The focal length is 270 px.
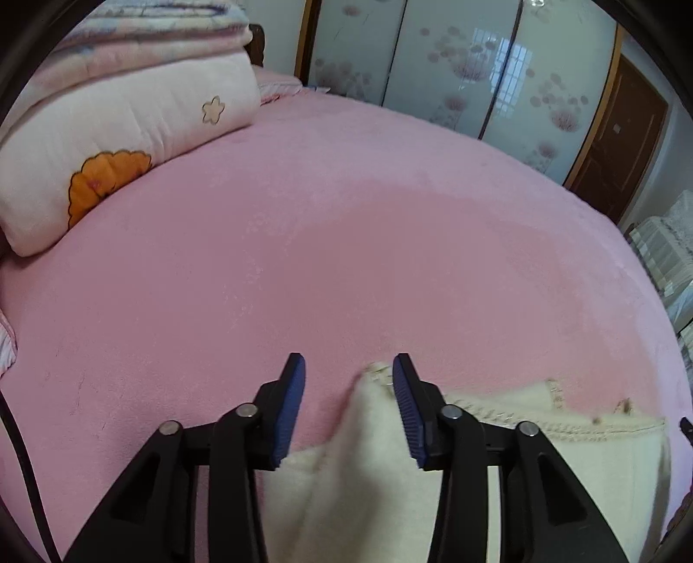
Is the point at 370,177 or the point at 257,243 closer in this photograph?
the point at 257,243

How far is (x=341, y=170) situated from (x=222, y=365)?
35.0cm

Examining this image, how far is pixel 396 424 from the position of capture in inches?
6.00

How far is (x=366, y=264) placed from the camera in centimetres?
25.4

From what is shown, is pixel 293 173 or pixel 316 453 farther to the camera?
pixel 293 173

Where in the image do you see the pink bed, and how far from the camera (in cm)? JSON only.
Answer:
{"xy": [346, 242], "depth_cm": 27.2}

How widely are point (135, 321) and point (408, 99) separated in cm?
187.7

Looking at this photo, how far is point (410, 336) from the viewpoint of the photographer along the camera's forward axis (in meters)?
0.207

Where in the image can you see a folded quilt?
(130, 129)

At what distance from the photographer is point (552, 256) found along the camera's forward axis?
0.355 meters

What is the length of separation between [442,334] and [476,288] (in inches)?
3.32

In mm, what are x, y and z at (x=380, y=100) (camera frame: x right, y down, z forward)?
(246, -1317, 1460)

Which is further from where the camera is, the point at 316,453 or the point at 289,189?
the point at 289,189

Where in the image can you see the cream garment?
(598, 458)

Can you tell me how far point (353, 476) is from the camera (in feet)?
0.411

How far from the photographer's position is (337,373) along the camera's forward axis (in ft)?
0.582

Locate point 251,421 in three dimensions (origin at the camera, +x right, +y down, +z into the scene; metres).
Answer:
(-0.029, 0.040, 0.073)

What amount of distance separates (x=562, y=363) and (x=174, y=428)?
32.4 cm

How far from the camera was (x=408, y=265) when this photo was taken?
0.867 feet

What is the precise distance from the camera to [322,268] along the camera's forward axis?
242 millimetres
